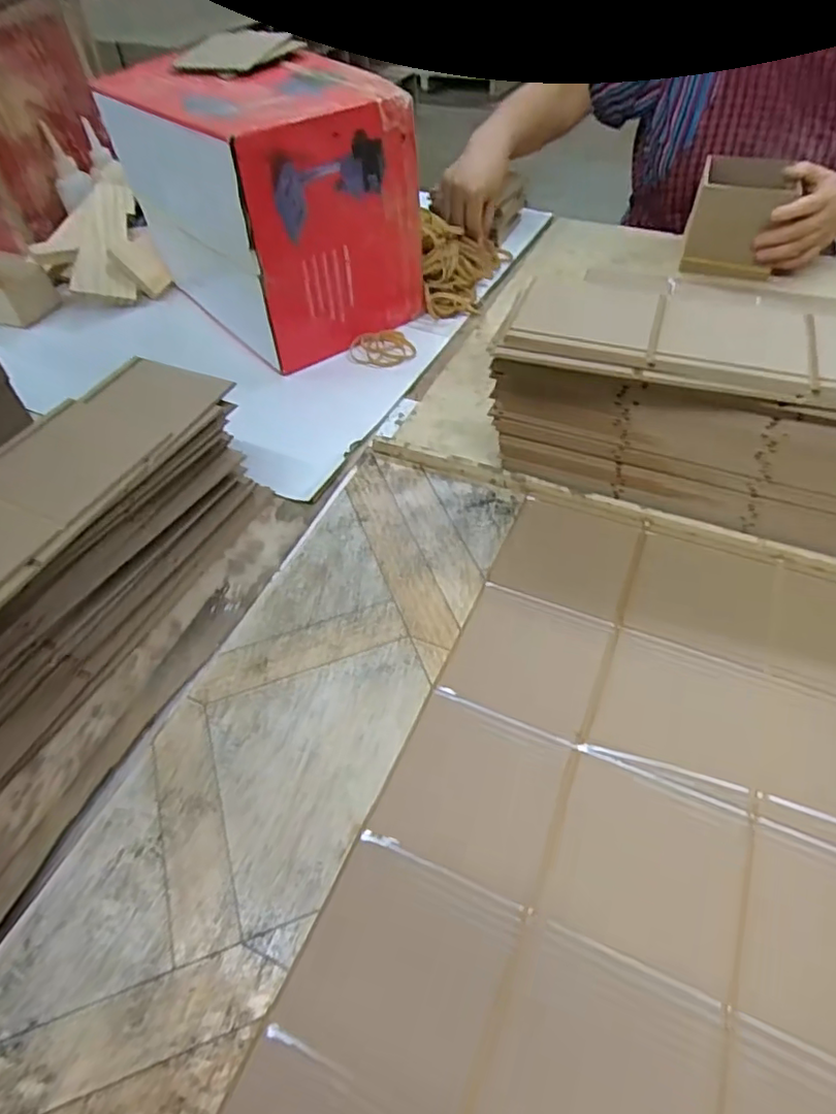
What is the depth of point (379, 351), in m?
0.750
